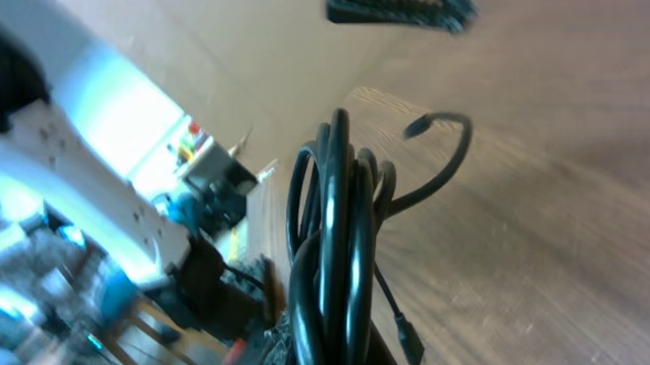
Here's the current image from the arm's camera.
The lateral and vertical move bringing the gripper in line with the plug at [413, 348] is 2.5 inches to the right and 6.9 inches down.
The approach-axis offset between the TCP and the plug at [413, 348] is 6.0 inches.
